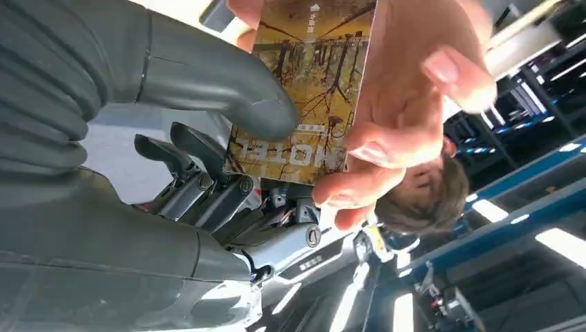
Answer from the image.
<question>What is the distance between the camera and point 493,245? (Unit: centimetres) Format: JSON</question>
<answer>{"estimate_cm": 340.3}</answer>
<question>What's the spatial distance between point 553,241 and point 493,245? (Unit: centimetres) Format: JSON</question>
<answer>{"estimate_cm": 80.6}</answer>
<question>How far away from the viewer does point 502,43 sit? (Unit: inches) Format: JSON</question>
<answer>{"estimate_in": 93.5}</answer>
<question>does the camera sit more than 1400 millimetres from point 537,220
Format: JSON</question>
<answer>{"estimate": true}</answer>
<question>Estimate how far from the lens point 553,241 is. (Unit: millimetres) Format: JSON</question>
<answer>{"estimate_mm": 2633}</answer>
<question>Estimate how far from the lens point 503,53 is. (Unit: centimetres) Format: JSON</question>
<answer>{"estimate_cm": 242.7}</answer>
